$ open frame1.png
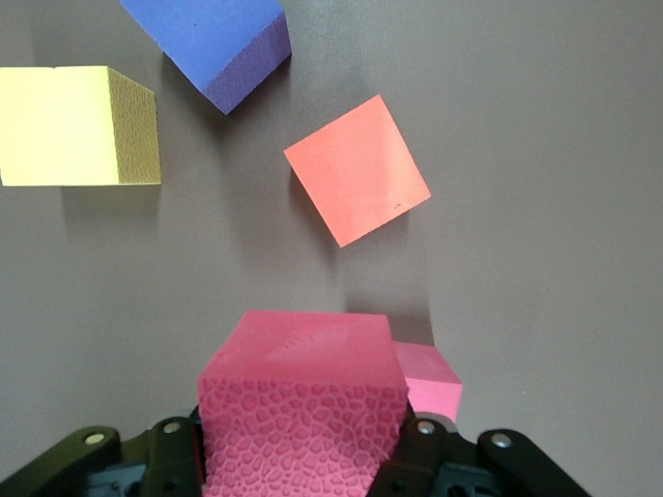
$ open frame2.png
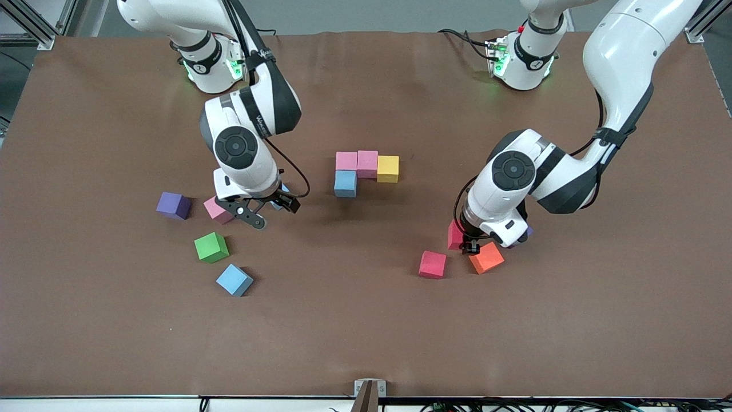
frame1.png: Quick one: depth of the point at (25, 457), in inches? 11.9 inches.
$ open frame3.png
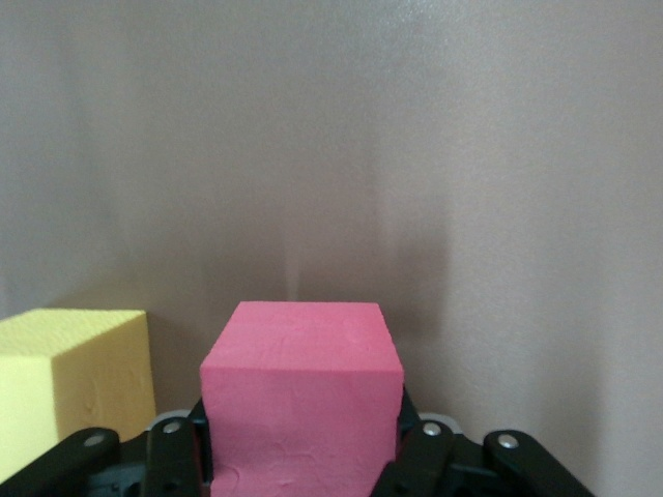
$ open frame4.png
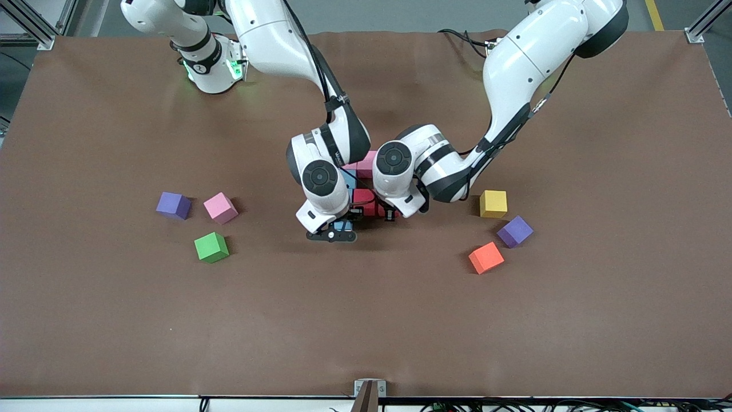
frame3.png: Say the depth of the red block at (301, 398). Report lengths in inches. 4.5 inches.
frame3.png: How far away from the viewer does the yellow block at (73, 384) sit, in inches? 5.9 inches.
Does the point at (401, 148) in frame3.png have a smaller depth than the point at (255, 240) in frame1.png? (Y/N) Y.
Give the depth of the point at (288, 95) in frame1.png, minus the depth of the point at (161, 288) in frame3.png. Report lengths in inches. 2.9 inches.
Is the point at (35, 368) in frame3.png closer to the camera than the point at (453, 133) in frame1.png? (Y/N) Y.
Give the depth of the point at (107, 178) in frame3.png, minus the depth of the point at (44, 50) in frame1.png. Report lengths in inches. -2.7 inches.
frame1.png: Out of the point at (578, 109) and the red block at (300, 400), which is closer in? The red block at (300, 400).
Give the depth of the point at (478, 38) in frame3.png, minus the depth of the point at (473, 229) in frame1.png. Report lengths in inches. -4.8 inches.
